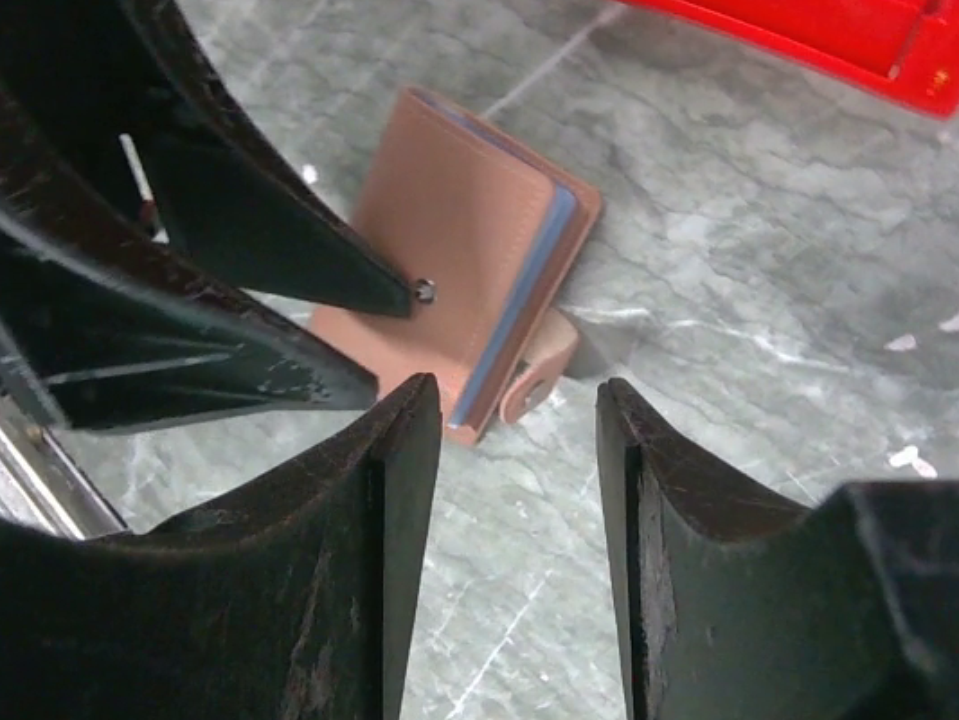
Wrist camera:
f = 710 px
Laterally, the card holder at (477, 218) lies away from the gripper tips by eighteen millimetres left.
